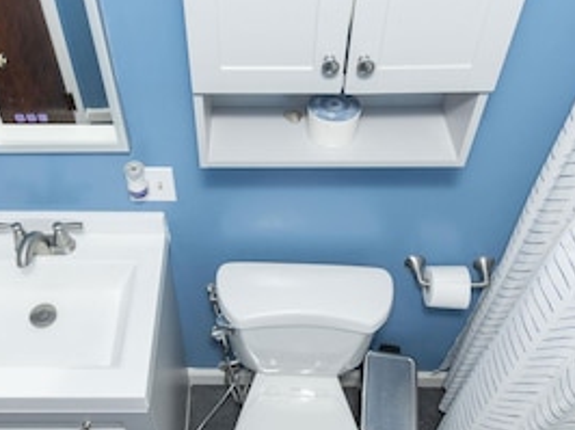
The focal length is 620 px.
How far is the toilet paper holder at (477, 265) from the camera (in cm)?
168.8
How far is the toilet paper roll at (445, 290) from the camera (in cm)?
164.7
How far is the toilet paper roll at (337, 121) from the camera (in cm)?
132.2
